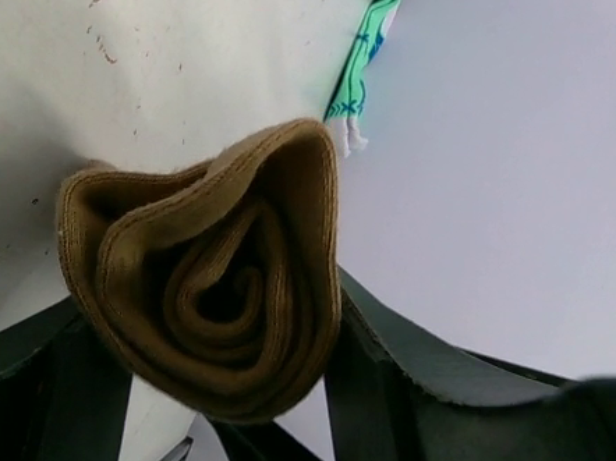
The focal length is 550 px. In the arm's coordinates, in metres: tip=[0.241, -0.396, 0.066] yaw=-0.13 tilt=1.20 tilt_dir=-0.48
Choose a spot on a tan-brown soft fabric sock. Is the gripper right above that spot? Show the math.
Tan-brown soft fabric sock: pixel (201, 266)
Spot straight below the gripper: (64, 198)
Gap right in the image ≈ -0.010 m (as if seen from straight overhead; perspective puts the point's pixel right of the landing spot)
Gap up in the image ≈ 0.041 m (as if seen from straight overhead; perspective puts the point's pixel below the landing spot)
Image right, in the arm's axes = (cos(yaw), sin(yaw)) = (cos(-0.13), sin(-0.13)) = (0.992, -0.130)
Image up, in the arm's axes = (-sin(yaw), cos(yaw)) = (0.130, 0.992)
Move = gap right × image right + gap up × image up = -0.010 × (0.992, -0.130) + 0.041 × (0.130, 0.992) = (-0.005, 0.042) m
Goal = tip + move = (0.241, -0.396) + (-0.005, 0.042) = (0.236, -0.354) m
Length of the move = √((-0.005)² + 0.042²) = 0.042 m
Lined up (within 0.02 m)? 0.042 ≥ 0.02, so no
